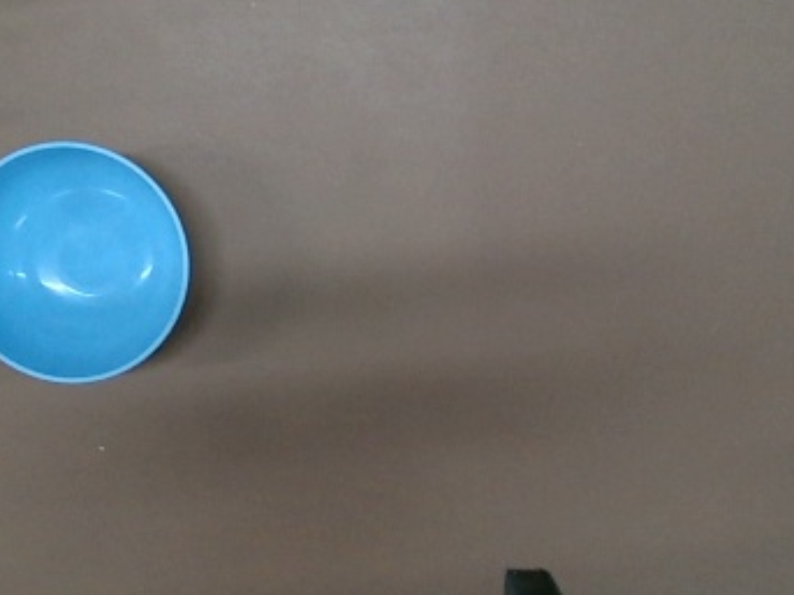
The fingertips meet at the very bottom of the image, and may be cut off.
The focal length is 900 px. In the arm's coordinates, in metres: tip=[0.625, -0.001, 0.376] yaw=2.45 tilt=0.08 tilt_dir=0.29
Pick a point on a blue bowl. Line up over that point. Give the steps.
Blue bowl: at (68, 251)
Where the gripper would land: (311, 255)
Gap right in the image ≈ -0.142 m
Gap up in the image ≈ 0.007 m
Image right, in the arm's axes = (cos(yaw), sin(yaw)) = (cos(2.45), sin(2.45)) = (-0.770, 0.638)
Image up, in the arm's axes = (-sin(yaw), cos(yaw)) = (-0.638, -0.770)
Move = gap right · image right + gap up · image up = -0.142 · (-0.770, 0.638) + 0.007 · (-0.638, -0.770) = (0.105, -0.096) m
New position = tip + move = (0.625, -0.001) + (0.105, -0.096) = (0.730, -0.097) m
Length of the move = √(0.105² + (-0.096)²) = 0.142 m
Lined up before moving (within 0.02 m)? 0.142 ≥ 0.02, so no
